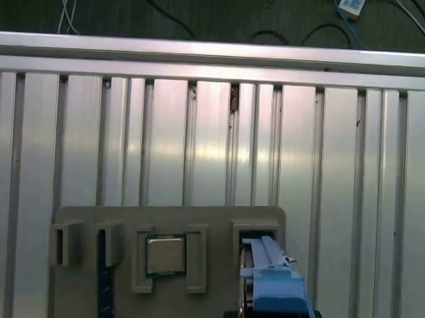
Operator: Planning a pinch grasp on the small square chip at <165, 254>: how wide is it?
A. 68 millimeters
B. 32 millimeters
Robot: B
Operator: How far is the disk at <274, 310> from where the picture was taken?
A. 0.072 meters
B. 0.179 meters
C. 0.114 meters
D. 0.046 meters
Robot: C
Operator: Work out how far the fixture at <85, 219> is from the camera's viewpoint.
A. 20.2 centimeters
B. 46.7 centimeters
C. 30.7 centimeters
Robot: C
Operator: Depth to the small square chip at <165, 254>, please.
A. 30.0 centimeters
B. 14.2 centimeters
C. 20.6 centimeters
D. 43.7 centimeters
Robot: A
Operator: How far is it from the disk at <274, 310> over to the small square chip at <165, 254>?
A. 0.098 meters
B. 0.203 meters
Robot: B
